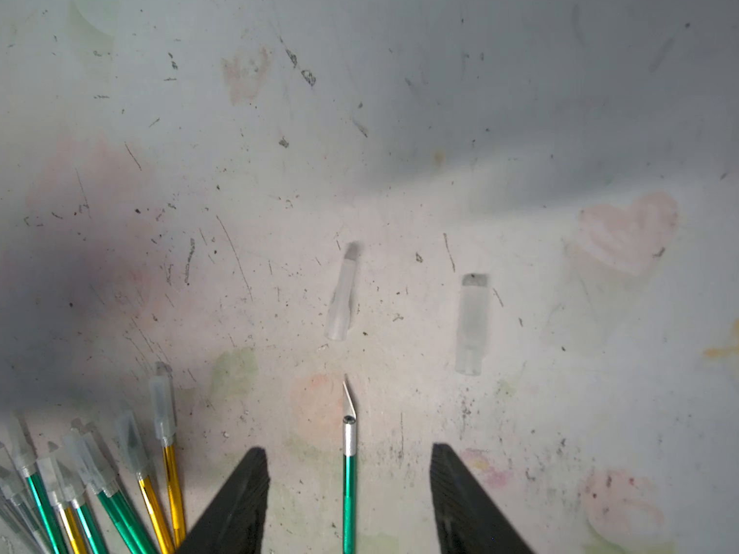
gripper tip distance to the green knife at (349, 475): 5 in
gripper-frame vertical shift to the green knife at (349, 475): down: 4 in
